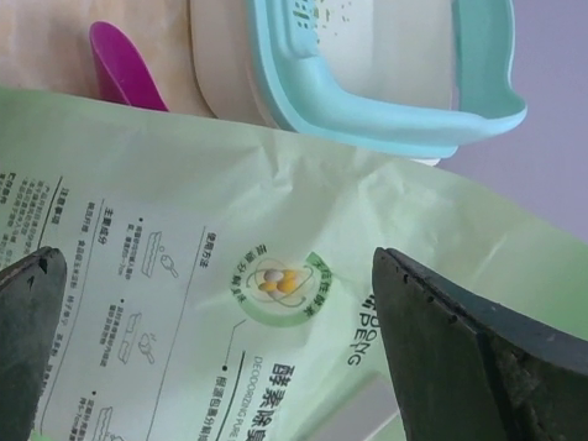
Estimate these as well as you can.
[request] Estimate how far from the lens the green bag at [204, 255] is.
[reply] 252 mm
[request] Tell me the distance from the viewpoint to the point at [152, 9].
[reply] 422 mm
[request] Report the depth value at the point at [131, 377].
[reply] 247 mm
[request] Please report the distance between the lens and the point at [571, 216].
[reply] 875 mm
